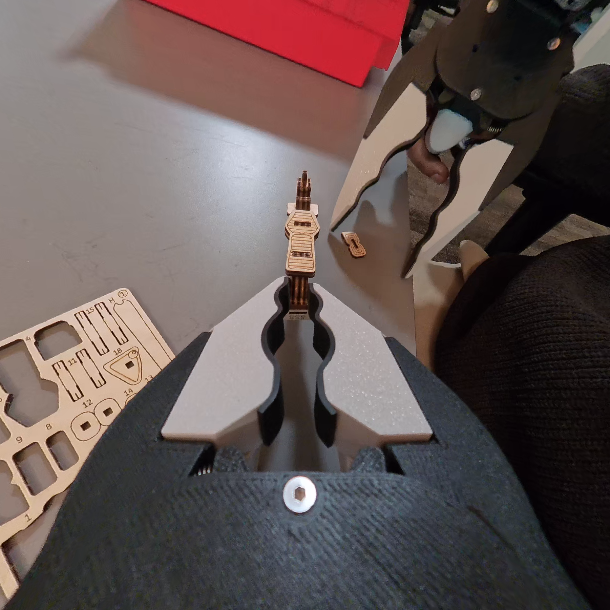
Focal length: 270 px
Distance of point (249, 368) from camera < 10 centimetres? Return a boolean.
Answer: True
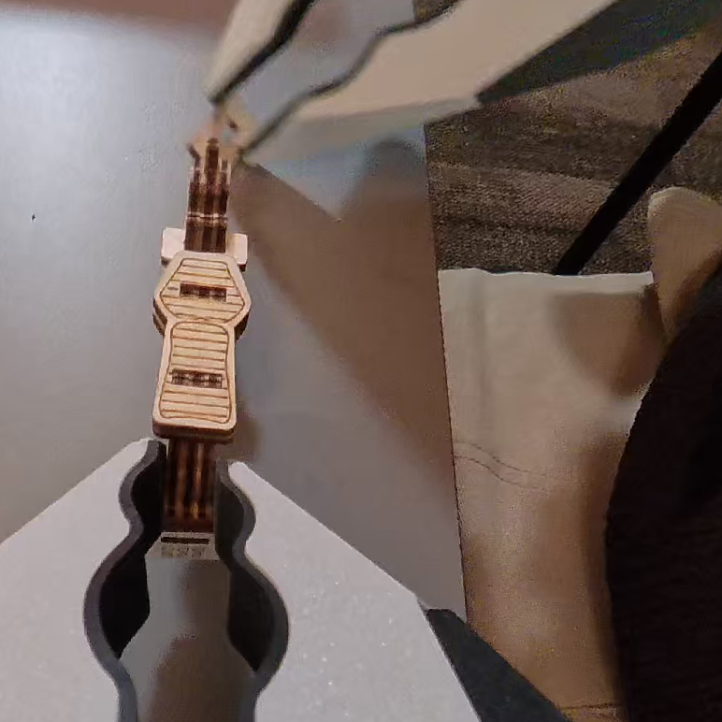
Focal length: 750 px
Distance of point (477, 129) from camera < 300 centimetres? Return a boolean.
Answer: True
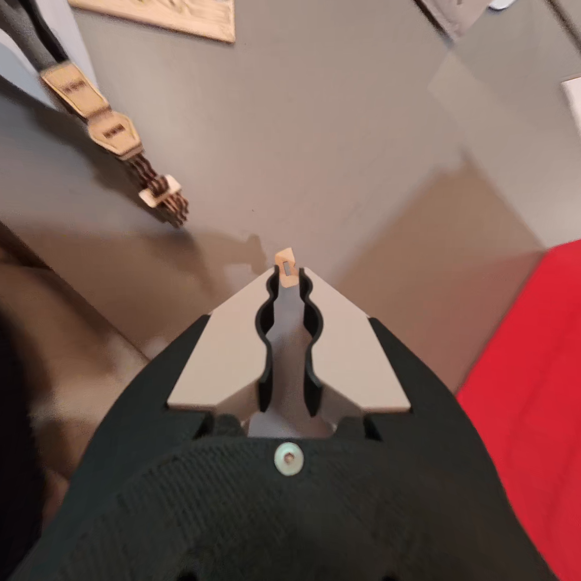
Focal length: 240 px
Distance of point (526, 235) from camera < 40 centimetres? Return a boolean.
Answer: True
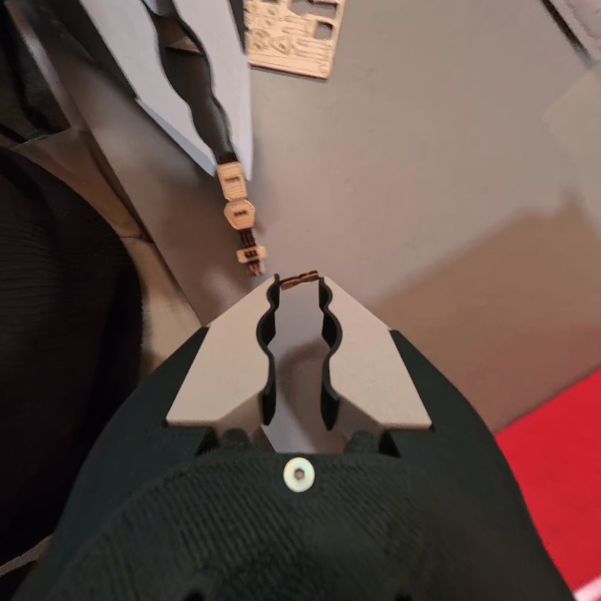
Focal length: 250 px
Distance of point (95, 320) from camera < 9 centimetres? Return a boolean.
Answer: False
